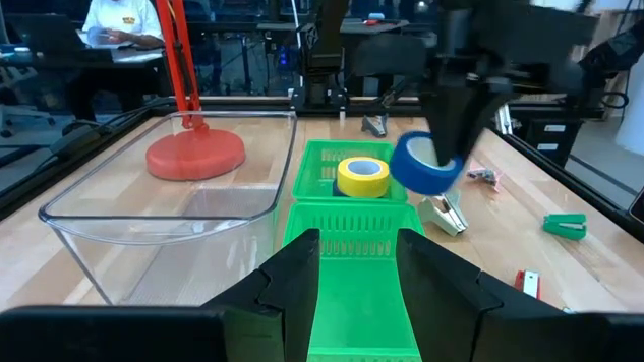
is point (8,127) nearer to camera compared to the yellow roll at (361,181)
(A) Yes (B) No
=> B
